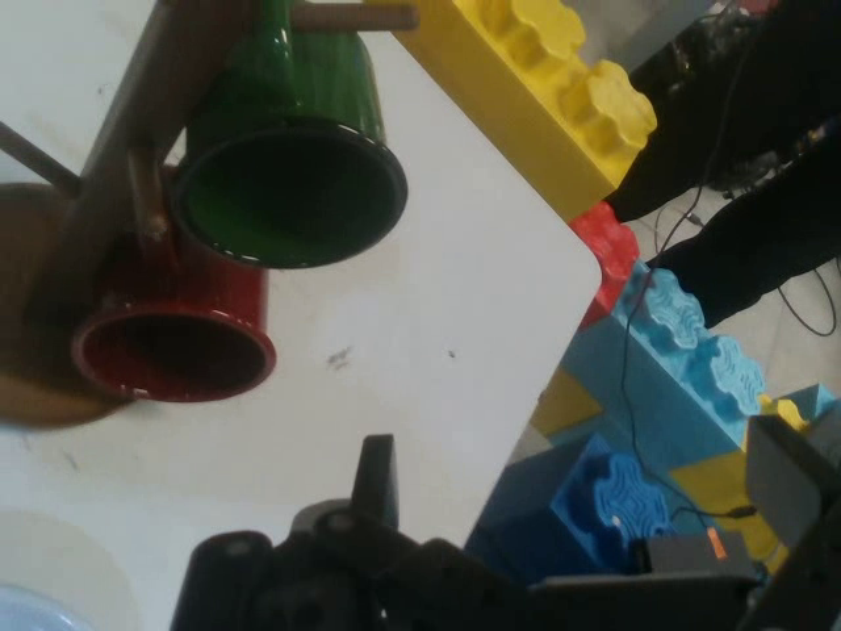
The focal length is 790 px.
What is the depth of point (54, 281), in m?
0.406
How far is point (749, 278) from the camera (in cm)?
125.1
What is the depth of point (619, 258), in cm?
119.8
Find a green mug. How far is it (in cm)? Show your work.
Position in the image: (293, 183)
Endpoints: (242, 260), (364, 47)
Apparent size = sqrt((364 - 242)**2 + (260 - 47)**2) = 245 px
Actual size ~ 10.2 cm
Depth = focal length * actual size / apparent size = 790 * 10.2 / 245 = 32.9 cm
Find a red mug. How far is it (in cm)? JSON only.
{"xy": [174, 334], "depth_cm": 46.1}
